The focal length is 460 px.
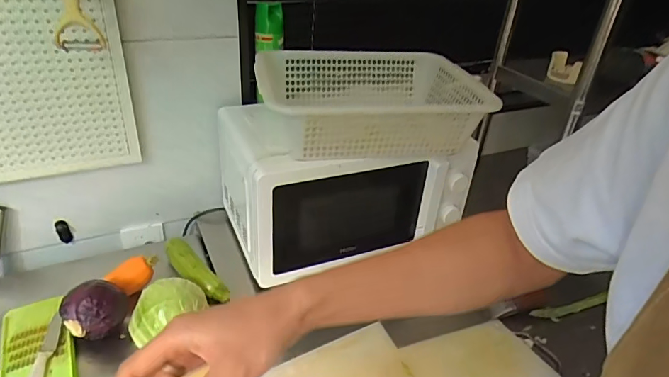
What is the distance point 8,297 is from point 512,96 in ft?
4.24

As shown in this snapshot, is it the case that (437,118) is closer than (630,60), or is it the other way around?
(437,118)

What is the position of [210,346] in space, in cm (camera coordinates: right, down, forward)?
(-8.8, 11.2, 32.3)

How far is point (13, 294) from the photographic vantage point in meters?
0.83

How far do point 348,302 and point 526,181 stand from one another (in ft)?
0.62

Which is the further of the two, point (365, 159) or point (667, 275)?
point (365, 159)

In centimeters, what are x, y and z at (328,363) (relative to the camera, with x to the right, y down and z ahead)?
(-0.9, 26.4, 68.5)

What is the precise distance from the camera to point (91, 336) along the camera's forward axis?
0.69 metres

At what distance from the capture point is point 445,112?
2.315 feet

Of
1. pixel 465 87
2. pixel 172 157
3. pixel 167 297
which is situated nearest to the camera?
pixel 167 297

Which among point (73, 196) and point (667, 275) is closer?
point (667, 275)

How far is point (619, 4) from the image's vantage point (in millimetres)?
909

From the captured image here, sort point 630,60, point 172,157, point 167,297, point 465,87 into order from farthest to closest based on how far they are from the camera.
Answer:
point 630,60, point 172,157, point 465,87, point 167,297

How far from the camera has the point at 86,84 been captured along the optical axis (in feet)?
2.47

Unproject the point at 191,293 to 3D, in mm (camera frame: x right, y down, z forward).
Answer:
(-231, 169, 738)

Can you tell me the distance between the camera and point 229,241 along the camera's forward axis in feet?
3.25

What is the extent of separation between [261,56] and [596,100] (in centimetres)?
79.3

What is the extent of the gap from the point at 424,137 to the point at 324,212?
21.1cm

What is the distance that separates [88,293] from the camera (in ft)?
2.26

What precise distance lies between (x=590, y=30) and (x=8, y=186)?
144.8 centimetres

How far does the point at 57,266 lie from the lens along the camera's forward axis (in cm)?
86.7

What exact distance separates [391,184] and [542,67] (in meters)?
0.76

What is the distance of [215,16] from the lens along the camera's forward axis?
35.64 inches
